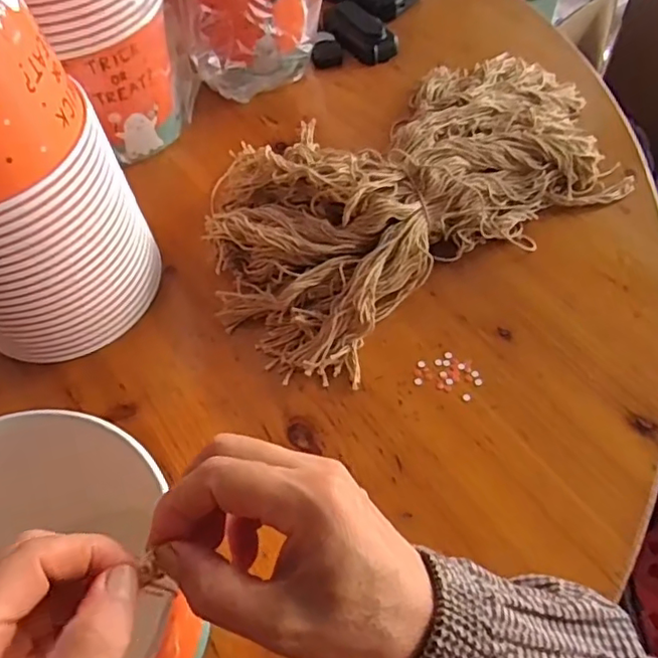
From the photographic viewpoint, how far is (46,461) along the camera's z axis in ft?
1.113

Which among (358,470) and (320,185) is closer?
(358,470)

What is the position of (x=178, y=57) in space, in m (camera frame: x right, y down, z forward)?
(-0.151, -0.273, 0.590)

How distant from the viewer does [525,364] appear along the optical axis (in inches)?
17.91

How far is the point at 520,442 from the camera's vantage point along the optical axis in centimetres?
42.2

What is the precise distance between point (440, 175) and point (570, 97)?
0.224 meters

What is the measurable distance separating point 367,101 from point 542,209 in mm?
236

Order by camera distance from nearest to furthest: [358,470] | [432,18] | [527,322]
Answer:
1. [358,470]
2. [527,322]
3. [432,18]

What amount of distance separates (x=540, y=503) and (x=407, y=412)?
0.110m

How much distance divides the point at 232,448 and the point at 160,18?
457 millimetres

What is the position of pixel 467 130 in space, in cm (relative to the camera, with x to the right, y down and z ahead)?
(12.5, -18.0, 53.1)

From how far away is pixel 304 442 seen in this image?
433 mm

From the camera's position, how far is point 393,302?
489 mm

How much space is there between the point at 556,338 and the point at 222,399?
26.8 centimetres

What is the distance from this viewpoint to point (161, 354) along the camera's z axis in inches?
18.96

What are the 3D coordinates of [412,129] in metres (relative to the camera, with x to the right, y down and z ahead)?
(0.074, -0.178, 0.522)

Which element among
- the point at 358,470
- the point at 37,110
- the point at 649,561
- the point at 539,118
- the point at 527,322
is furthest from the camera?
the point at 649,561

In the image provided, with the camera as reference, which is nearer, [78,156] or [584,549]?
[584,549]

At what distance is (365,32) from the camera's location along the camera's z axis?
0.664 meters

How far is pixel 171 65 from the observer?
1.922 ft

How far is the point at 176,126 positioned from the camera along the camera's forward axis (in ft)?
2.057

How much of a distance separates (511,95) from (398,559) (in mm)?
489

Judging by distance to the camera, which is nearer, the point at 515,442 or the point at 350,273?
the point at 515,442
